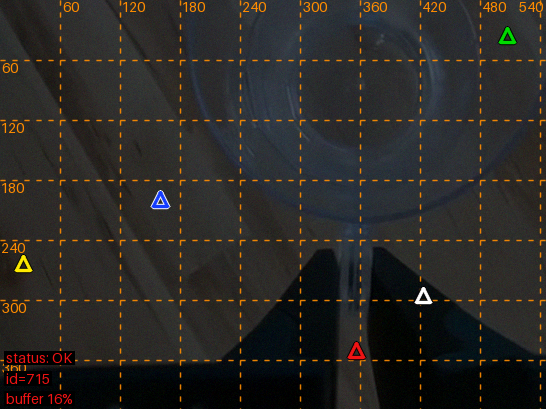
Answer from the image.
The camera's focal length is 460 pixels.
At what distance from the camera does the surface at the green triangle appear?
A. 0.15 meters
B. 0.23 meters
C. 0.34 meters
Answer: A.
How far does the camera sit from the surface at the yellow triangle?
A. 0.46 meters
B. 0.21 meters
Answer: B.
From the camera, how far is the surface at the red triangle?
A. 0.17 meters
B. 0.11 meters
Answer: A.
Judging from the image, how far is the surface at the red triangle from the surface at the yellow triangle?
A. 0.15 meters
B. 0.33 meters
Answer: A.
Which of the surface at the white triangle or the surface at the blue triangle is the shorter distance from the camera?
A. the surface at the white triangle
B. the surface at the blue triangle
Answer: A.
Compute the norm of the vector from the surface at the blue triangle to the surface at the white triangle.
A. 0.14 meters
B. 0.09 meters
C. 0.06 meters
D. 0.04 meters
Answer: A.
